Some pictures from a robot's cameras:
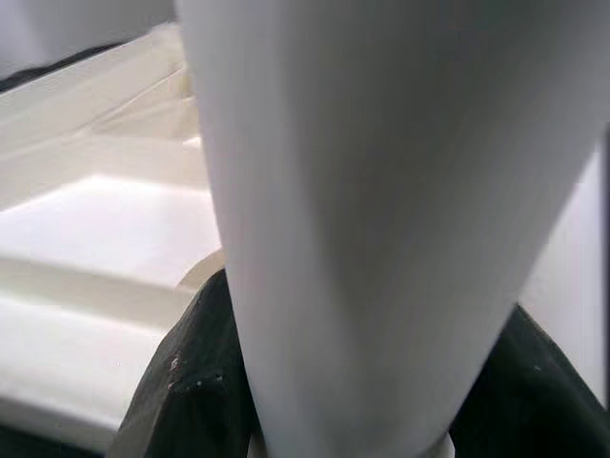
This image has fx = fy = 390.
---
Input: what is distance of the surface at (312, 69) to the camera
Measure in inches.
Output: 1.7
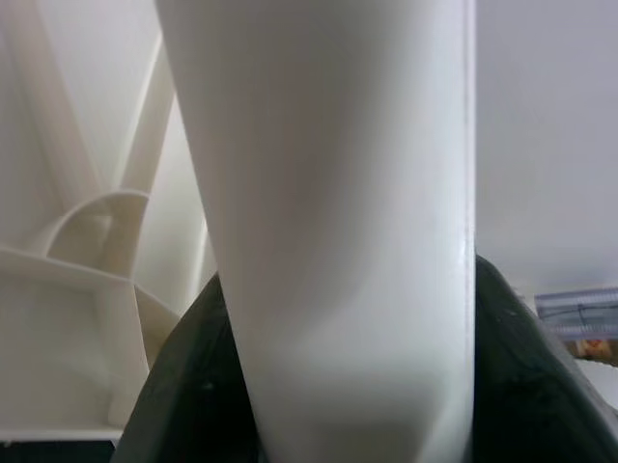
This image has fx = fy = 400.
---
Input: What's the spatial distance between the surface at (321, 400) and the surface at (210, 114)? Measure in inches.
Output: 1.8
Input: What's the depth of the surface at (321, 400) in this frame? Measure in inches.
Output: 2.2
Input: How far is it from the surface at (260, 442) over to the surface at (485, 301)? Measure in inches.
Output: 1.7
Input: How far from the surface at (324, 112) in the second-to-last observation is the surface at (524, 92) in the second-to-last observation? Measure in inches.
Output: 0.9
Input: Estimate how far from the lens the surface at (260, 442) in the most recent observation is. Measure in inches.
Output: 2.5
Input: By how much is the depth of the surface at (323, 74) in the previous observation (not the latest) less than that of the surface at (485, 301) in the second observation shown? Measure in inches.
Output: 0.8
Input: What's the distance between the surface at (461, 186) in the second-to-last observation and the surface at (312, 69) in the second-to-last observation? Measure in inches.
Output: 0.9
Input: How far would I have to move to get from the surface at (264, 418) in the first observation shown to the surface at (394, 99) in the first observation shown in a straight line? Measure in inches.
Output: 2.0
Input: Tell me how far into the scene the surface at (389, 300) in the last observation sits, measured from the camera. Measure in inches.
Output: 2.2
